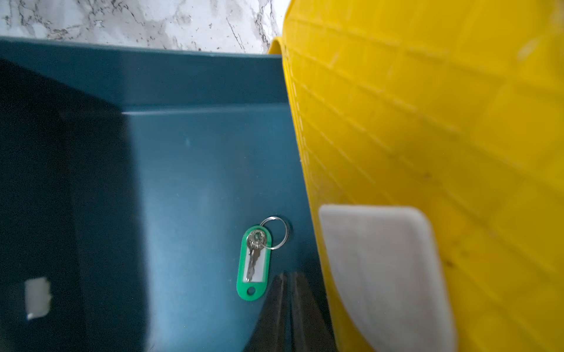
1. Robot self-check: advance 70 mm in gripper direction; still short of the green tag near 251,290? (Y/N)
N.
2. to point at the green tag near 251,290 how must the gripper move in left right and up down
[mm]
Left 24 mm, down 44 mm.
